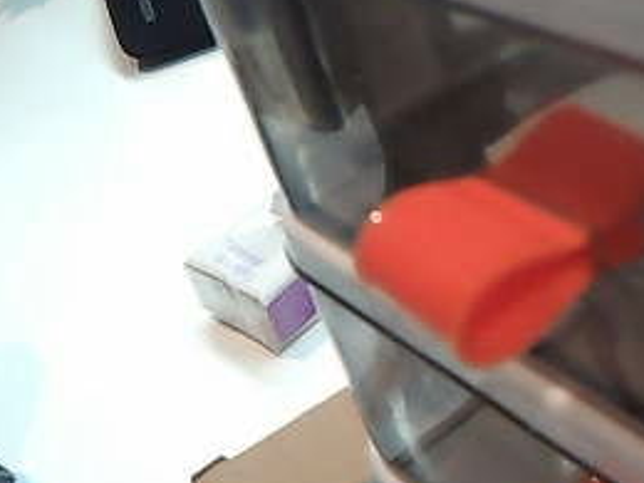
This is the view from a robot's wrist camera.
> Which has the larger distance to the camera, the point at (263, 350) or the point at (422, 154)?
The point at (263, 350)
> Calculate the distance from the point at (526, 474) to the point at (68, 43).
About 0.677 meters
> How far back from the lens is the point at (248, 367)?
About 0.447 meters
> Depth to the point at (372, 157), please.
About 0.122 meters
